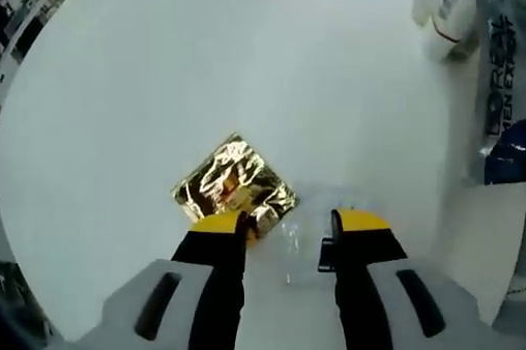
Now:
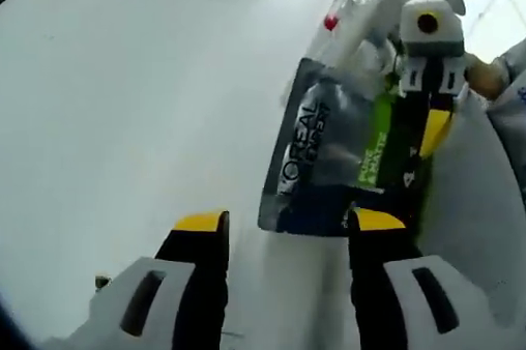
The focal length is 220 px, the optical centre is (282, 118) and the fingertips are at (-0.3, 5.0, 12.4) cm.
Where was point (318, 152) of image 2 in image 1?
[513, 79]
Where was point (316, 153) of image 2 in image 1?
[512, 80]
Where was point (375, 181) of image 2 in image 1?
out of view
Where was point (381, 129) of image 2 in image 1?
out of view
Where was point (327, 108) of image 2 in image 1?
[510, 23]
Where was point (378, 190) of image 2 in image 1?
out of view
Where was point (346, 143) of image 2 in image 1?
out of view
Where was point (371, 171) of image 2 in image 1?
out of view
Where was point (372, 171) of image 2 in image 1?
out of view
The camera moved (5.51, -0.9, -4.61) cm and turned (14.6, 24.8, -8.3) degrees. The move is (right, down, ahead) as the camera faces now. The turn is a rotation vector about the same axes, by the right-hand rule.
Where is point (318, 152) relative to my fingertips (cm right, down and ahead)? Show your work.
Match in image 1: (513, 79)
Lens distortion: too large to triangulate
Depth by eye ≈ 14.4 cm
Right of the camera = (x − centre x) × depth ÷ focal length = (318 − 282) × 14.4 ÷ 220 = 2.4 cm
Down from the camera = (y − centre y) × depth ÷ focal length = (152 − 118) × 14.4 ÷ 220 = 2.2 cm
From the fingertips = (right, down, depth) − fingertips = (2.4, 2.2, 14.4) − (-0.3, 5.0, 12.4) = (2.7, -2.8, 2.0) cm
Between the fingers? no
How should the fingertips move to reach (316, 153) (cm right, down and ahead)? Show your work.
Match in image 1: (512, 80)
Lens distortion: too large to triangulate
Depth by eye ≈ 14.3 cm
Right of the camera = (x − centre x) × depth ÷ focal length = (316 − 282) × 14.3 ÷ 220 = 2.2 cm
Down from the camera = (y − centre y) × depth ÷ focal length = (153 − 118) × 14.3 ÷ 220 = 2.3 cm
From the fingertips = (right, down, depth) − fingertips = (2.2, 2.3, 14.3) − (-0.3, 5.0, 12.4) = (2.5, -2.7, 1.9) cm
Between the fingers? no
